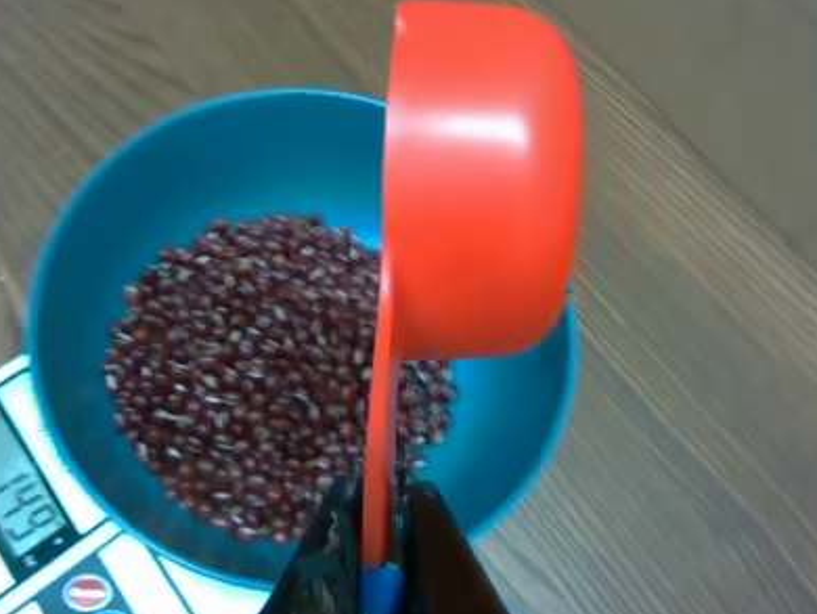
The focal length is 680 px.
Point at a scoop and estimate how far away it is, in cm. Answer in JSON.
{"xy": [482, 135], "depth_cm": 9.8}
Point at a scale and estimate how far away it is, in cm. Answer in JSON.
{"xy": [45, 575], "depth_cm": 23.4}
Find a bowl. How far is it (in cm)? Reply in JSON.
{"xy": [265, 151], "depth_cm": 26.4}
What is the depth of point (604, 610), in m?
0.284
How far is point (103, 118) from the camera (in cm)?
34.9
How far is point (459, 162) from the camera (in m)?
0.097
